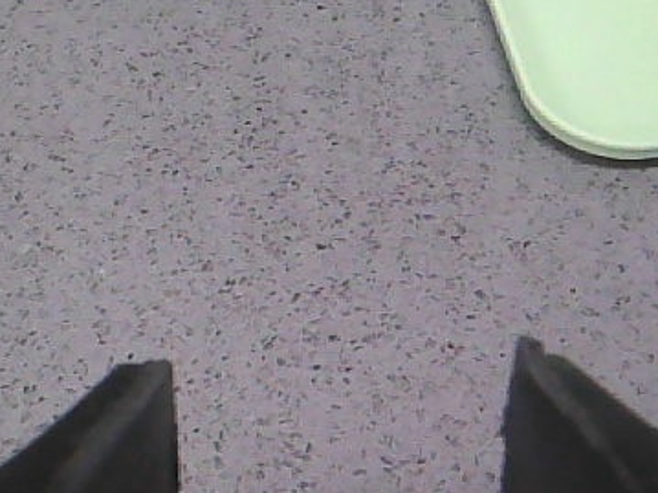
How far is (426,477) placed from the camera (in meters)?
0.249

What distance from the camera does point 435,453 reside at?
25.3 cm

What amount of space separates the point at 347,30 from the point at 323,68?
2.4 cm

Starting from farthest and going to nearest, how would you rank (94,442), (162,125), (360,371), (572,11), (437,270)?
(572,11) > (162,125) > (437,270) > (360,371) > (94,442)

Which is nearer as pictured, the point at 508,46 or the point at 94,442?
the point at 94,442

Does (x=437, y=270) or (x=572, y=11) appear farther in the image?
(x=572, y=11)

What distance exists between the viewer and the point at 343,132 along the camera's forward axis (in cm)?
32.2

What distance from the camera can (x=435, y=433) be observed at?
0.842ft

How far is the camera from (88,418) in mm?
98

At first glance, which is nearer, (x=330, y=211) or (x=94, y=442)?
(x=94, y=442)

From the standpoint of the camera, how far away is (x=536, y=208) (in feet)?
0.995

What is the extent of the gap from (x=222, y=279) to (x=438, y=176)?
0.274ft

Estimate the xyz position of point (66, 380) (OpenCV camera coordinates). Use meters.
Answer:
(-0.076, 0.039, 0.266)

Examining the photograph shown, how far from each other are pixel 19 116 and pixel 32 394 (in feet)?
0.372

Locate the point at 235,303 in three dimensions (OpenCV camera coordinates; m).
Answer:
(-0.029, 0.018, 0.281)

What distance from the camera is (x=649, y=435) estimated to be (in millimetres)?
93

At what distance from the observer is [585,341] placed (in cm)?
27.4

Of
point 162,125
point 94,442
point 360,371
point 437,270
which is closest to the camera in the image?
point 94,442

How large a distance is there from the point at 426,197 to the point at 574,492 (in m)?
0.214

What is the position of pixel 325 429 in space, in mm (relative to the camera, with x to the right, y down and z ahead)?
(-1, 52, 257)

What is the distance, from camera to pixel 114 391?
0.105m

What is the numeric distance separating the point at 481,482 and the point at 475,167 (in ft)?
0.370

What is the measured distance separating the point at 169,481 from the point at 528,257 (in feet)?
0.648
